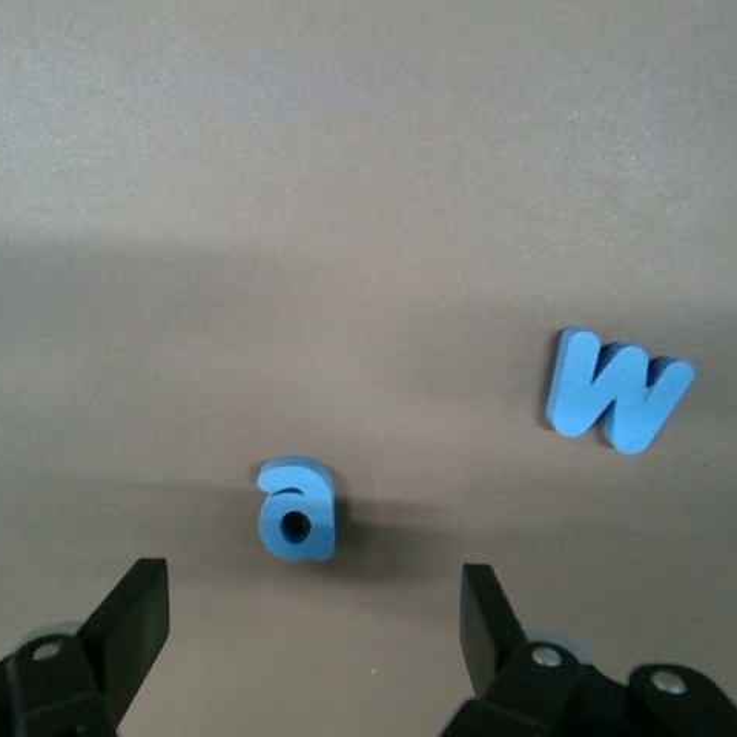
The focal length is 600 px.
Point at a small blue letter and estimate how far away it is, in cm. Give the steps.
Position in the image: (611, 383)
Opposite edges: (555, 376), (669, 412)
Size in the image = sqrt((669 - 555)**2 + (412 - 376)**2) = 120 px
Physical size ~ 3.6 cm
Distance from the camera = focal length * physical size / size in the image = 600 * 3.6 / 120 = 18.0 cm
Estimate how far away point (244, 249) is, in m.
0.177
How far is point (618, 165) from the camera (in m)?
0.167
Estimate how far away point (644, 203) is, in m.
0.169
